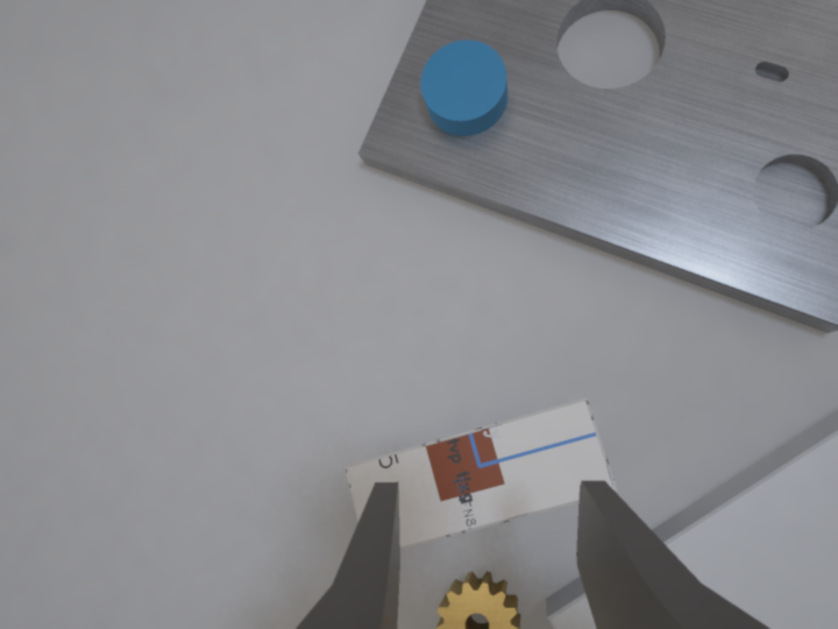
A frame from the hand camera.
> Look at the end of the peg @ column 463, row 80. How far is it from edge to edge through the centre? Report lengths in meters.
~0.03m.
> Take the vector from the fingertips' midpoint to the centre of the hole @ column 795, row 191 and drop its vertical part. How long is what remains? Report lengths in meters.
~0.12m.
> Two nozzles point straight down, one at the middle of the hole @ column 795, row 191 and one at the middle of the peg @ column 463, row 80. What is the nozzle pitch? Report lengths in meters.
~0.10m.
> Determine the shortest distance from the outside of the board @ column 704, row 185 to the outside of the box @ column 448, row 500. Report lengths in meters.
~0.05m.
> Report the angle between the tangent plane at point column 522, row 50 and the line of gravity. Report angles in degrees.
~90°.
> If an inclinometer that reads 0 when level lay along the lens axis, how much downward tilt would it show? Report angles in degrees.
~77°.
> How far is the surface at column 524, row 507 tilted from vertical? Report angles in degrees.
~89°.
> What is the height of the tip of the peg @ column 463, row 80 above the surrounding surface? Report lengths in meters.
~0.01m.
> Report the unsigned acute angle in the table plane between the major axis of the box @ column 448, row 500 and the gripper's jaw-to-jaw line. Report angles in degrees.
~15°.
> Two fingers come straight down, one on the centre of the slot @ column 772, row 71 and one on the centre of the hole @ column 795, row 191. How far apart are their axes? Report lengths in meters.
~0.04m.
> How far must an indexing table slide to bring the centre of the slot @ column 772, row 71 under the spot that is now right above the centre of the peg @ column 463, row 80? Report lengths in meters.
~0.09m.
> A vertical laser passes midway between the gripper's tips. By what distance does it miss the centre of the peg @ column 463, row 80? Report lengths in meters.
~0.12m.
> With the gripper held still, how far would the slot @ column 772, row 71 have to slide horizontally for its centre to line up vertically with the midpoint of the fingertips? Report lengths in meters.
~0.15m.
